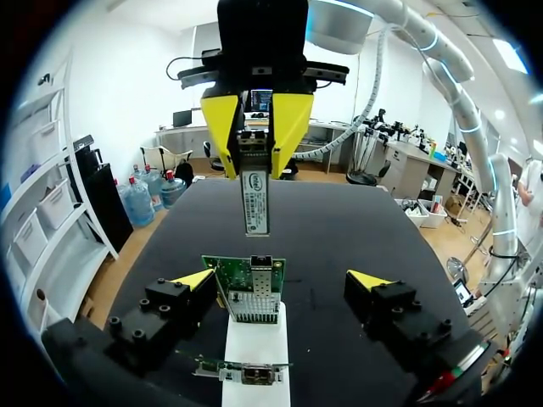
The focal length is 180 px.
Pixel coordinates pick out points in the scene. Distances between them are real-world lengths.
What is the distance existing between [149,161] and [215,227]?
192.6cm

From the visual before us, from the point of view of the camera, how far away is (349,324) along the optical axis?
209mm

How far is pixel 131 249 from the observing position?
44.11 inches

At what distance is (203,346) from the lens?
0.17 m

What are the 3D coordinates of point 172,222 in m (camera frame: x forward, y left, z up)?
(0.378, 0.261, -0.037)

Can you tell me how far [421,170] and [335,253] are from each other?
6.144 ft

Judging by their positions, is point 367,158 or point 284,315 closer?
point 284,315

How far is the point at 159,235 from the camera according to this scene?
1.107ft

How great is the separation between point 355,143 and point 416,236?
2302 millimetres

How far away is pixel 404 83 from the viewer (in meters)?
1.86

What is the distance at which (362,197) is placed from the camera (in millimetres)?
524

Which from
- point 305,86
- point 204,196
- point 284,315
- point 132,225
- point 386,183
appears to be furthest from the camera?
point 386,183

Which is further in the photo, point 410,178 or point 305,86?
point 410,178

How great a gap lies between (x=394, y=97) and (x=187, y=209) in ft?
10.53

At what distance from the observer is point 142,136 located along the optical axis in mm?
1698

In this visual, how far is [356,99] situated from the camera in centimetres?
226.8

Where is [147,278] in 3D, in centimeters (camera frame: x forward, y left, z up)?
(24.1, 24.3, -13.1)

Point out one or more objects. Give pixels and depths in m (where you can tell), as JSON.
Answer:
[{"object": "card", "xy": [245, 275], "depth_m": 0.138}, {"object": "white stand", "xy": [254, 348], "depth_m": 0.176}, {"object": "slim silver module", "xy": [254, 203]}]
